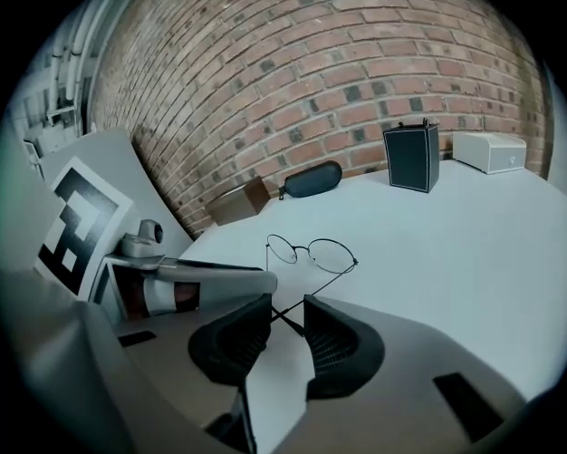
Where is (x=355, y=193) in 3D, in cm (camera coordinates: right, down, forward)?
(16.6, -7.8, 28.9)

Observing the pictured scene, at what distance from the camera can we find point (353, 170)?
1.244 feet

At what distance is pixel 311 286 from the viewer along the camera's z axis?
0.527 feet

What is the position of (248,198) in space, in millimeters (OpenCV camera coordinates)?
(-104, -84, 399)

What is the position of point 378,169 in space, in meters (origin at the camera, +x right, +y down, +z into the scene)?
(0.290, -0.177, 0.352)

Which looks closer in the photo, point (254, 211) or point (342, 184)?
point (342, 184)

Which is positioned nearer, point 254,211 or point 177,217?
point 254,211

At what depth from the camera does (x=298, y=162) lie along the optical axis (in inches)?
16.30

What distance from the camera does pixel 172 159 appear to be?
0.524 m

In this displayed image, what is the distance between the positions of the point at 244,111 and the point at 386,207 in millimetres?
475

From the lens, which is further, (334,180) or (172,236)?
(172,236)

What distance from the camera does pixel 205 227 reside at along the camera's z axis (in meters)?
0.747

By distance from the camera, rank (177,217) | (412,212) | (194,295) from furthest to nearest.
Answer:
(177,217), (412,212), (194,295)

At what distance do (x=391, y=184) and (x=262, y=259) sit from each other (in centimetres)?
31.4

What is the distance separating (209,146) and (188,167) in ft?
0.561

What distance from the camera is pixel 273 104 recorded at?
0.323 m

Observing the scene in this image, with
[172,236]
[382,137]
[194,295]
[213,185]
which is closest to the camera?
[194,295]

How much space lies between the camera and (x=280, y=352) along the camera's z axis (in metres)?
0.111

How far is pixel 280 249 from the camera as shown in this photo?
9.64 inches

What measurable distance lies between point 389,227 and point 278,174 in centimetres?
37.9

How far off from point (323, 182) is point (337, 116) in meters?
0.201

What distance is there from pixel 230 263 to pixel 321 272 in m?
0.195

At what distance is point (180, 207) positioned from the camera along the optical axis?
70.9 cm
